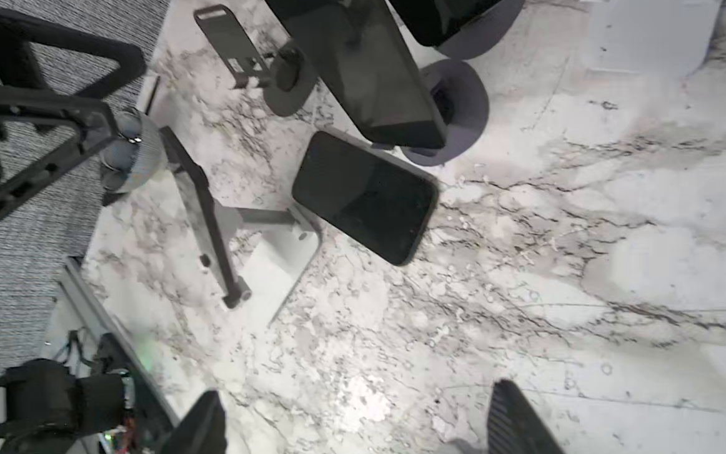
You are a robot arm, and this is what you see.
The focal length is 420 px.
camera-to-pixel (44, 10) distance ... 571 millimeters
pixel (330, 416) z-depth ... 379 millimeters
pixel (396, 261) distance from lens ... 352 millimeters
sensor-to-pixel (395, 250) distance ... 352 millimeters
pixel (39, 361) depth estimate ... 466 millimeters
